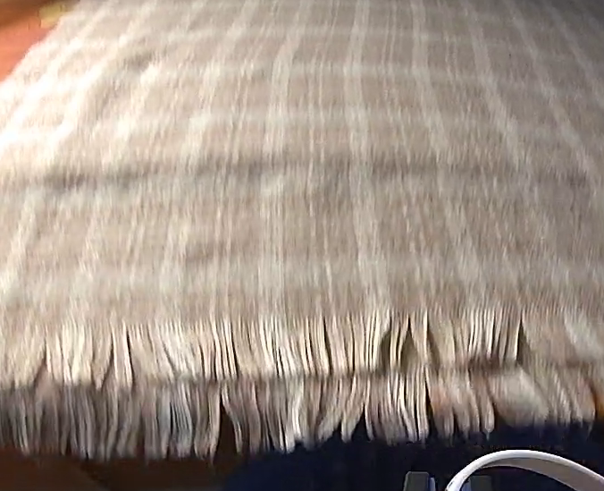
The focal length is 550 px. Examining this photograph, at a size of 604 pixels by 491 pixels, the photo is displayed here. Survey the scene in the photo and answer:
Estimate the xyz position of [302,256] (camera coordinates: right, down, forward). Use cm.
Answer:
(0.0, 0.4, 21.8)

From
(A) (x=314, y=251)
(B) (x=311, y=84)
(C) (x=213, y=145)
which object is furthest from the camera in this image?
(B) (x=311, y=84)

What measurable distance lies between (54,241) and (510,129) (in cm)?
23.0

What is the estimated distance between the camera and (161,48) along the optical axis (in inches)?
12.86

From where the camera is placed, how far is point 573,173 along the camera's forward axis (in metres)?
0.251

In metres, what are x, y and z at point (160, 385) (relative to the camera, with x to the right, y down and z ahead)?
(-0.050, 0.046, 0.183)

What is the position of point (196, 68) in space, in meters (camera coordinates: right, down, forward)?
(-0.065, -0.104, 0.309)

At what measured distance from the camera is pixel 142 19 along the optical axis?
0.360 meters

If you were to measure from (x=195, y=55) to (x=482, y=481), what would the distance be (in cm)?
29.1

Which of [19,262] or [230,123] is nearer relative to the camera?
[19,262]

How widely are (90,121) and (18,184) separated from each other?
0.170 ft

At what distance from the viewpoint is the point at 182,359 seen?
0.188 metres

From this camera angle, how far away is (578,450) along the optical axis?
0.213 meters

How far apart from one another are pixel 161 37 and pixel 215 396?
0.253m

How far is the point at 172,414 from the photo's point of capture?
0.583ft

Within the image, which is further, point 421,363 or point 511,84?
point 511,84

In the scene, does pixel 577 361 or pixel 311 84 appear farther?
pixel 311 84

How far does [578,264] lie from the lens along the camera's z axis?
0.217 metres

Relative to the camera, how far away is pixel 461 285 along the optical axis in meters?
0.208

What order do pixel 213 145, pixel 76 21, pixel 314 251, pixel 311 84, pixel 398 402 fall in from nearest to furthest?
pixel 398 402 < pixel 314 251 < pixel 213 145 < pixel 311 84 < pixel 76 21

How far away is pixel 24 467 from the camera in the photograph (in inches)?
10.35

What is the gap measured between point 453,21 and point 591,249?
217 millimetres

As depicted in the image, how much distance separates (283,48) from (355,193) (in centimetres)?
13.3
